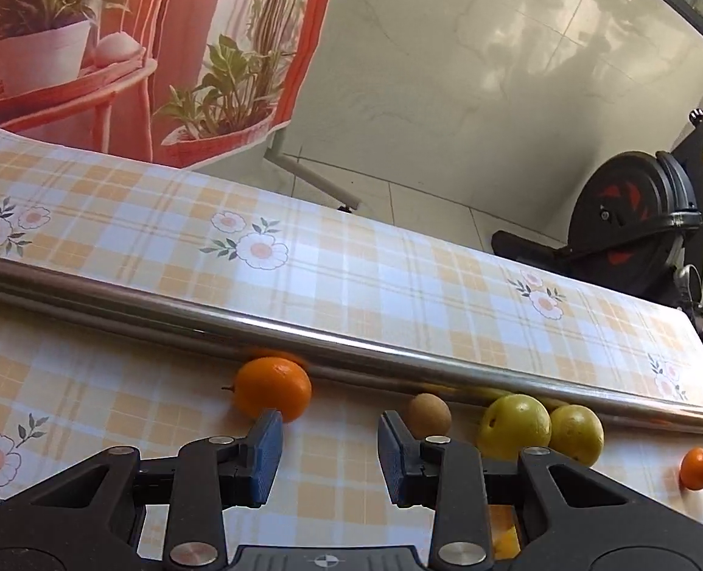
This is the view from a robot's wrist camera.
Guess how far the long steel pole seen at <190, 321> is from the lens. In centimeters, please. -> About 24 cm.
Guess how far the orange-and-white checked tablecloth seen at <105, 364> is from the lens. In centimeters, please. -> About 23 cm.
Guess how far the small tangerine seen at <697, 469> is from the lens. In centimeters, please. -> About 29 cm.
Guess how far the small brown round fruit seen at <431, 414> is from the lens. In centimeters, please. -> About 25 cm.
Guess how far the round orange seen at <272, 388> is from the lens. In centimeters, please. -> About 22 cm.
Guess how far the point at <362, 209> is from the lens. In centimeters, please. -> About 129 cm.
